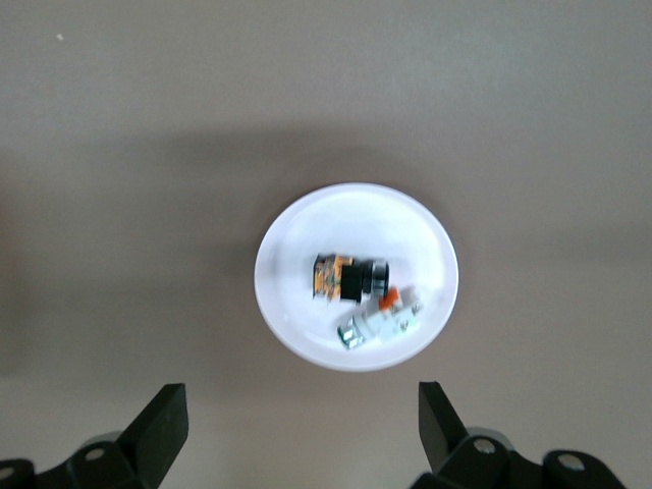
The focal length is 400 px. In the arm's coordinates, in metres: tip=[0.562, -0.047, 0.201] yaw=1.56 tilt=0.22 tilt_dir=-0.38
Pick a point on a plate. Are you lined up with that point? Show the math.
Plate: pixel (351, 219)
Going straight down, the gripper lands at: (331, 239)
Gap right in the picture ~ 0.018 m
Gap up in the picture ~ 0.019 m
Picture right, in the arm's axes = (cos(yaw), sin(yaw)) = (cos(1.56), sin(1.56)) = (0.011, 1.000)
Picture up, in the arm's axes = (-sin(yaw), cos(yaw)) = (-1.000, 0.011)
Move = gap right * picture right + gap up * picture up = 0.018 * (0.011, 1.000) + 0.019 * (-1.000, 0.011) = (-0.019, 0.018) m
Target = tip + move = (0.562, -0.047) + (-0.019, 0.018) = (0.543, -0.029) m
Distance to move = sqrt((-0.019)**2 + 0.018**2) = 0.026 m
Lined up (within 0.02 m)? 0.026 >= 0.02, so no
